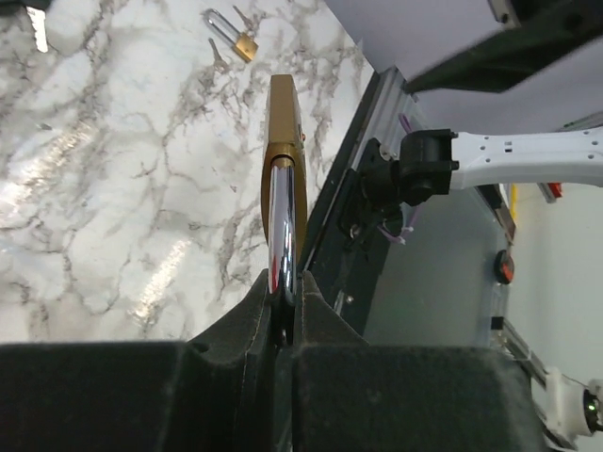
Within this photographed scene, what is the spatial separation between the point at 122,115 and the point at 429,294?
552 mm

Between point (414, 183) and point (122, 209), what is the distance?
1.156 ft

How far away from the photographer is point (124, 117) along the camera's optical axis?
352 millimetres

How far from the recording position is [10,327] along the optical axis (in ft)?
0.869

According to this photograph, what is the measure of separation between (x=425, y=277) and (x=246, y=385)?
653mm

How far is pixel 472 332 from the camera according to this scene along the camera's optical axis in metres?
0.745

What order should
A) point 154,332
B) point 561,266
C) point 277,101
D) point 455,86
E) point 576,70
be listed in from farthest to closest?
1. point 561,266
2. point 576,70
3. point 154,332
4. point 455,86
5. point 277,101

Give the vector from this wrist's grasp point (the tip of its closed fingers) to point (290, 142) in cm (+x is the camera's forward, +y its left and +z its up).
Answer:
(-3.1, -0.2, 4.7)

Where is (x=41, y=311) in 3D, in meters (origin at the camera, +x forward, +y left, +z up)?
(0.279, 0.201, -0.062)

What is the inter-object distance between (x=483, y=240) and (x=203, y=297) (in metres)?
0.730

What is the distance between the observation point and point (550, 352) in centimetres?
212.7

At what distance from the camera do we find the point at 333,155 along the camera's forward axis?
55.6cm

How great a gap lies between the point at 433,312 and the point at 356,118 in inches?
14.45

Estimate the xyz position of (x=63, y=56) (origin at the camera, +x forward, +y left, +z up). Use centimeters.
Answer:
(32.6, 21.5, 15.6)

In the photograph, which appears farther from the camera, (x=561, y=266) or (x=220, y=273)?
(x=561, y=266)

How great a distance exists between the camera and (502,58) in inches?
8.00

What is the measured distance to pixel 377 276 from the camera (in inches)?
22.26

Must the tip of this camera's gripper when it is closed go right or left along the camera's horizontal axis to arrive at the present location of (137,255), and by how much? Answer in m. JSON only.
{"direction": "left", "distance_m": 0.146}

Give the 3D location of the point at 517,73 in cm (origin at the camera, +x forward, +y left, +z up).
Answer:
(22.0, -12.9, 9.4)

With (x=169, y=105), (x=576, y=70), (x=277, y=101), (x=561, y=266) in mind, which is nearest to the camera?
(x=277, y=101)

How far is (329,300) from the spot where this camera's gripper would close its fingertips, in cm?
35.1

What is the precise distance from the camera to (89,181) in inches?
12.59

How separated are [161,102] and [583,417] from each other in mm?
1069

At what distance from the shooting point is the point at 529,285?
246.8cm

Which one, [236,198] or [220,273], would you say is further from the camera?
[236,198]

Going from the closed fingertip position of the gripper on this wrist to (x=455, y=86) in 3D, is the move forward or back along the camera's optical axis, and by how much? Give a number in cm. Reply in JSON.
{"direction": "forward", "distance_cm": 7.4}

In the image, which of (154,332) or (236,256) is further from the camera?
(236,256)
